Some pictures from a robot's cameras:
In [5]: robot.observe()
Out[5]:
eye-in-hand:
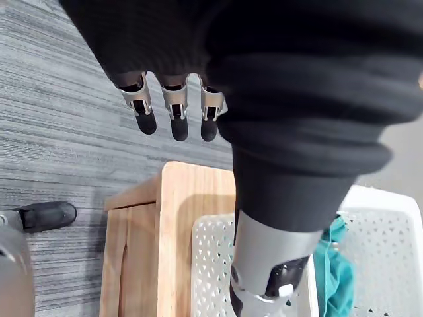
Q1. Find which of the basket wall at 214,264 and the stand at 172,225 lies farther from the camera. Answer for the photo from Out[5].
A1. the stand

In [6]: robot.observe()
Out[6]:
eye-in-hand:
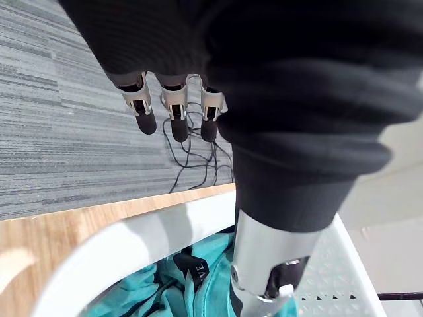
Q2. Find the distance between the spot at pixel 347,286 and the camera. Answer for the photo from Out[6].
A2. approximately 200 millimeters

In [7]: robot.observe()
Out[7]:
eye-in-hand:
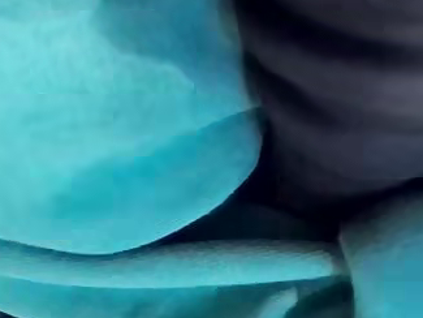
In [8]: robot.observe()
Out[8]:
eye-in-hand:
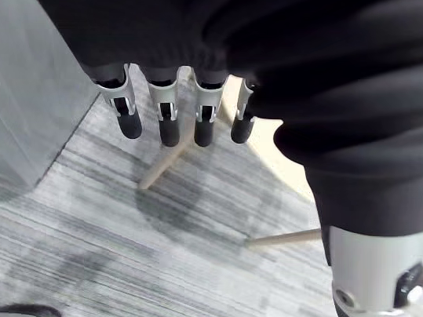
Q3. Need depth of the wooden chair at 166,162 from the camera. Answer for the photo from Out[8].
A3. approximately 592 millimeters

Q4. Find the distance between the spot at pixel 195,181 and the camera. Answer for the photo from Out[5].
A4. approximately 247 millimeters

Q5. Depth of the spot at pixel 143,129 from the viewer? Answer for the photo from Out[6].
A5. approximately 183 millimeters

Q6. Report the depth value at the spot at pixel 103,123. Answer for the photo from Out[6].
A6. approximately 808 millimeters

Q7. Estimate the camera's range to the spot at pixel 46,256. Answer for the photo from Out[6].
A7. approximately 134 millimeters

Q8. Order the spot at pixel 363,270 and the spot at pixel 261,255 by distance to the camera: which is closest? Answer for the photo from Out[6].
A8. the spot at pixel 261,255

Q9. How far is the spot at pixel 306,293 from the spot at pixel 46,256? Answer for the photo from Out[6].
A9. approximately 247 millimeters

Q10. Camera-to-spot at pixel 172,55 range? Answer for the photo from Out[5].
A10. approximately 67 millimeters

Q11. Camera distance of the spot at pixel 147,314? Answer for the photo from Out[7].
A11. approximately 75 millimeters

